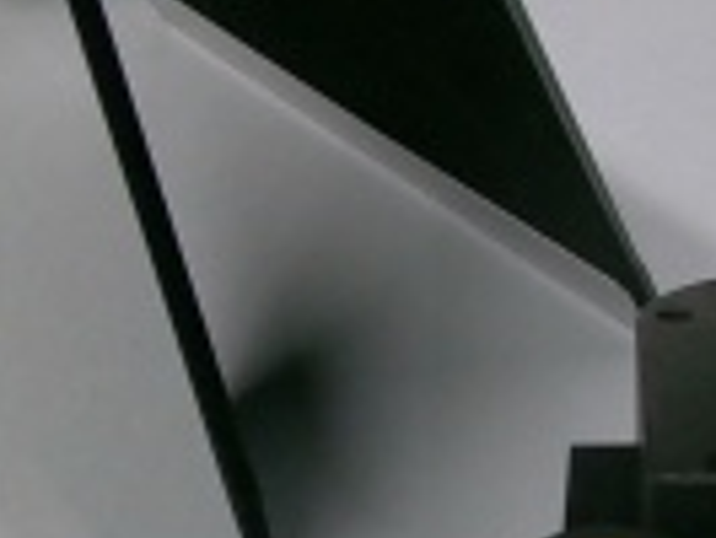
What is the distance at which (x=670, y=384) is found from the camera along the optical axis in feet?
0.301

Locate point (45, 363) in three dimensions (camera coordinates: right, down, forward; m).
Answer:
(-0.062, 0.020, 0.262)

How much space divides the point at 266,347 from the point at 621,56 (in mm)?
108

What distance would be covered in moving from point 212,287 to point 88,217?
0.037 metres

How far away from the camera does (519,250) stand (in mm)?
250

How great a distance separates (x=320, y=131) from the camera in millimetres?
281

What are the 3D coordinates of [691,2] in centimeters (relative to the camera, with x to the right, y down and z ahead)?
(8.2, -6.7, 28.1)

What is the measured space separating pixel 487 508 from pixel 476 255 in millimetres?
58

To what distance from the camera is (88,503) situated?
0.241 metres

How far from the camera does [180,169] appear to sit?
28.3 cm

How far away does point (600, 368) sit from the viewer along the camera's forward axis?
231 mm

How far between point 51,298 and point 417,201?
0.080 meters

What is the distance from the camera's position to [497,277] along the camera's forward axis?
248 mm

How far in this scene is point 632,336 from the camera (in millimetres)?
233

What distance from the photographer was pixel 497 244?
9.96 inches

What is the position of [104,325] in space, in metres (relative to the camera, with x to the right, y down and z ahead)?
(-0.051, 0.012, 0.264)
